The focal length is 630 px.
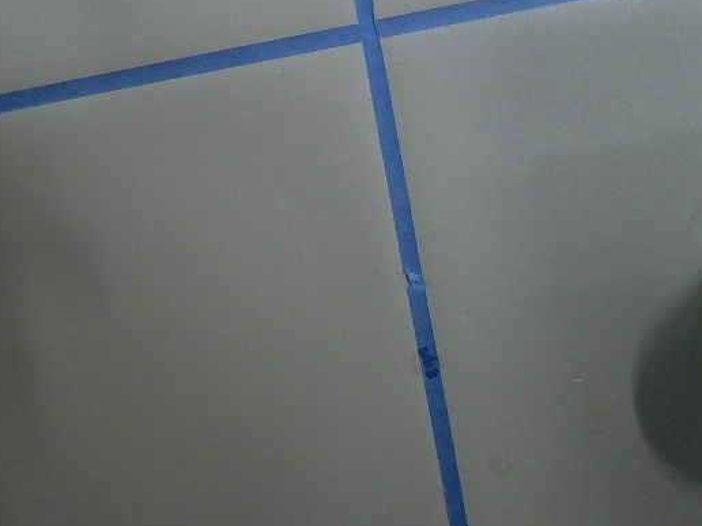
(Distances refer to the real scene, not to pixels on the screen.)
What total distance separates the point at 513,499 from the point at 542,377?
0.069 meters

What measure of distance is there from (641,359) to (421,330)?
0.119 metres

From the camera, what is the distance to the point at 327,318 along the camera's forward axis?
0.342 m

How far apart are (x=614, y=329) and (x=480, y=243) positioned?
8.5 centimetres

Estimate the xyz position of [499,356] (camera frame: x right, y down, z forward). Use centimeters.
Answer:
(8.0, 5.1, 34.3)

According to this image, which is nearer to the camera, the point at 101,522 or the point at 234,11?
the point at 234,11

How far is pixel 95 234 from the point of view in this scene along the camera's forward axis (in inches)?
13.40

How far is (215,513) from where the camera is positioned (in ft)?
1.152

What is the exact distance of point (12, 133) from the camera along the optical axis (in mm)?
337

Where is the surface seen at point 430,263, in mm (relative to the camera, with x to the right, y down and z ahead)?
(43, 0, 339)

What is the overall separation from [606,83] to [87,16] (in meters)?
0.276

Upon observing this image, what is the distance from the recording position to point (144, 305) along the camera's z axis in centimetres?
34.3

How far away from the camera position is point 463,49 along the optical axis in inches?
13.00

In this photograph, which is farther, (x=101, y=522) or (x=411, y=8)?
(x=101, y=522)

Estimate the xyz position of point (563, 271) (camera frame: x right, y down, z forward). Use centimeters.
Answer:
(11.4, 0.4, 33.9)

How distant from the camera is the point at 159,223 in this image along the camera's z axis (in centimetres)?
33.9

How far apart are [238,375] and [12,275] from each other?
13.4 cm

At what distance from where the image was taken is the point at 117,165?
33.7 centimetres

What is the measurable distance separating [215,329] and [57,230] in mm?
100

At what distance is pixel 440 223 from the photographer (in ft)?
1.107
